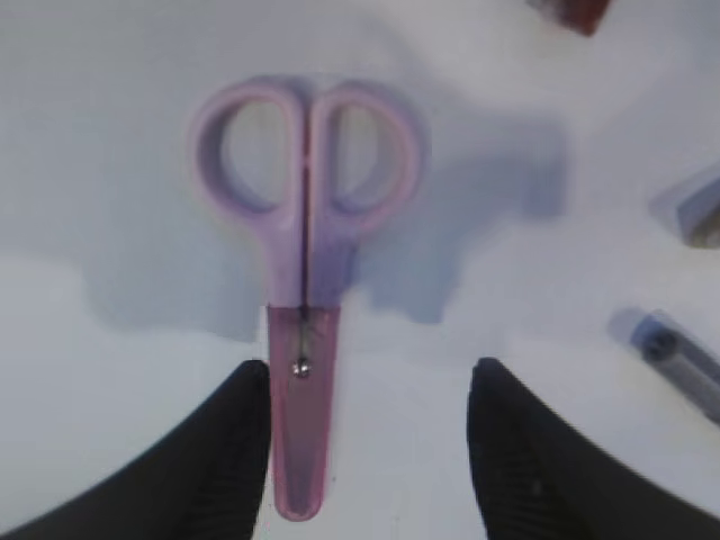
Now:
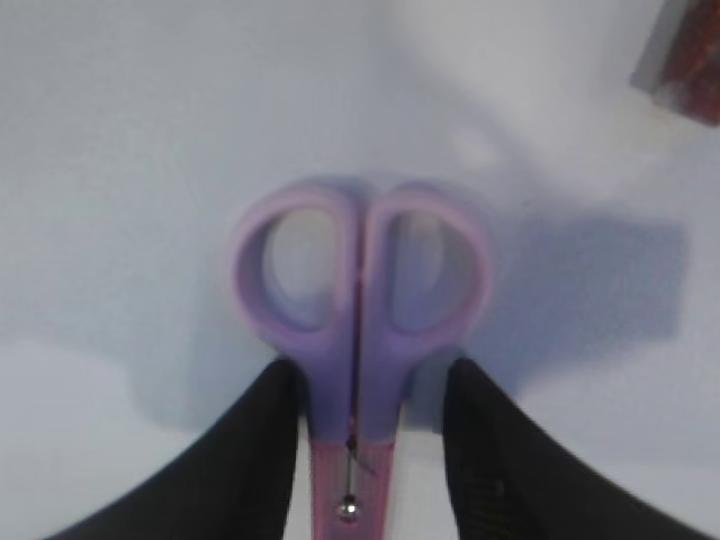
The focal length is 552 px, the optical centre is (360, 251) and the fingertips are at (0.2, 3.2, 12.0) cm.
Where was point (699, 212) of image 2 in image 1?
[575, 108]
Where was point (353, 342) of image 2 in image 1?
[303, 220]
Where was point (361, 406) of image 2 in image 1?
[310, 277]
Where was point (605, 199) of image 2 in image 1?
[503, 100]
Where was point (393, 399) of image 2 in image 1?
[337, 270]
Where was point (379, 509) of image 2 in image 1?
[328, 366]
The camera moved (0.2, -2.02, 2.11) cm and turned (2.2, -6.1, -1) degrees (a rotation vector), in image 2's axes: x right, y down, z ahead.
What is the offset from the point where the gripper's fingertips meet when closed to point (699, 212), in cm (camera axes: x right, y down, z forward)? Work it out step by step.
Match in image 1: (575, 108)
Lens distortion: small
Without the rotation = (575, 108) rotated by (-2.2, 6.1, 1) degrees = (646, 128)
Disparity in y = 128 - 212 = -84 px
Pixels from centre = 128 - 251 = -123 px
Depth = (focal length * move down - pixels from centre * move ahead) / disparity = (552 * (-2.02) - (-123) * 2.11) / (-84) = (-1115.04 - (-259.53)) / (-84) = -855.51 / (-84) = 10.2 cm
Right of the camera = (x - centre x) * depth / focal length = (699 - 360) * 10.2 / 552 = 6.3 cm
Down from the camera = (y - centre y) * depth / focal length = (212 - 251) * 10.2 / 552 = -0.7 cm
From the fingertips = (right, down, depth) - fingertips = (6.3, -0.7, 10.2) - (0.2, 3.2, 12.0) = (6.1, -3.9, -1.8) cm
Between the fingers? no
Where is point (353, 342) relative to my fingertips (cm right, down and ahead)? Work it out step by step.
Match in image 1: (303, 220)
Lens distortion: small
Without the rotation = (303, 220) rotated by (-2.2, 6.1, 1) degrees = (362, 241)
Disparity in y = 241 - 342 = -101 px
Pixels from centre = 241 - 251 = -10 px
Depth = (focal length * move down - pixels from centre * move ahead) / disparity = (552 * (-2.02) - (-10) * 2.11) / (-101) = (-1115.04 - (-21.1)) / (-101) = -1093.94 / (-101) = 10.8 cm
Right of the camera = (x - centre x) * depth / focal length = (353 - 360) * 10.8 / 552 = -0.1 cm
Down from the camera = (y - centre y) * depth / focal length = (342 - 251) * 10.8 / 552 = 1.8 cm
From the fingertips = (right, down, depth) - fingertips = (-0.1, 1.8, 10.8) - (0.2, 3.2, 12.0) = (-0.3, -1.4, -1.2) cm
Between the fingers? maybe
